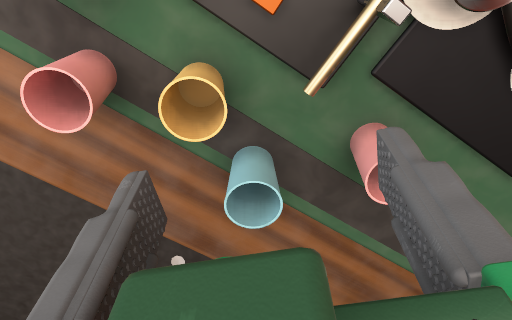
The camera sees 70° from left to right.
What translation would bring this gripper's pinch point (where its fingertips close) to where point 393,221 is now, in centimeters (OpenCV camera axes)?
(4.6, 1.5, -2.5)

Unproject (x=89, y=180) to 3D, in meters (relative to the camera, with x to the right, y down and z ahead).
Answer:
(-0.212, 0.026, 0.469)

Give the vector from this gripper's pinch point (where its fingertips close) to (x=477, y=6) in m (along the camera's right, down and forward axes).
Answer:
(0.189, -0.141, 0.162)

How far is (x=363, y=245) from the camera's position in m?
0.512

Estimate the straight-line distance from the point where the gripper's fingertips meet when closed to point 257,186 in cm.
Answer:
28.4

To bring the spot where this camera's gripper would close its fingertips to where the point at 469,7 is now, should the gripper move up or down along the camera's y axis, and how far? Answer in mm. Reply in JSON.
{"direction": "up", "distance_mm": 138}

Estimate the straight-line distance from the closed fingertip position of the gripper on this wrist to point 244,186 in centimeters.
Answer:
28.2

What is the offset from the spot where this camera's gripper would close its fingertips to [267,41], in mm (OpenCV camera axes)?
(8, -124, 205)

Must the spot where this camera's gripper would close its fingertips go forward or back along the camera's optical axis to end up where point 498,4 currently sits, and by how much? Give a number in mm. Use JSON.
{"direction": "forward", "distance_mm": 164}

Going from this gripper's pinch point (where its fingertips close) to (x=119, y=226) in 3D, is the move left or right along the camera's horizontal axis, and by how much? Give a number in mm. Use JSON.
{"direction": "left", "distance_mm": 50}

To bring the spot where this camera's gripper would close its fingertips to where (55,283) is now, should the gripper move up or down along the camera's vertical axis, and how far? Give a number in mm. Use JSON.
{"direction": "down", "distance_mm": 28}

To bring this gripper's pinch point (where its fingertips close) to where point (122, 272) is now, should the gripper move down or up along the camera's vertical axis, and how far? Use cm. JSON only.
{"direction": "down", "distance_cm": 2.9}

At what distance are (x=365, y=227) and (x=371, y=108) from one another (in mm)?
170

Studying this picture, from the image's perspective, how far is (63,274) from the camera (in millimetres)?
108

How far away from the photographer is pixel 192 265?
5.6 centimetres

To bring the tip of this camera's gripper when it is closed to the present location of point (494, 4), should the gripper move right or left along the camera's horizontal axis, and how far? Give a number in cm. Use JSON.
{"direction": "right", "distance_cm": 20.5}

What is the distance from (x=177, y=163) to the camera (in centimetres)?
45.9

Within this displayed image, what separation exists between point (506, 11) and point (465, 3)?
0.051 metres

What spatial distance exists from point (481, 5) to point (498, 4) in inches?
0.60

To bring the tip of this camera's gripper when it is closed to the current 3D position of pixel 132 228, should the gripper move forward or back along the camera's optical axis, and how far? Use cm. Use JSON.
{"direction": "back", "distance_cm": 3.1}
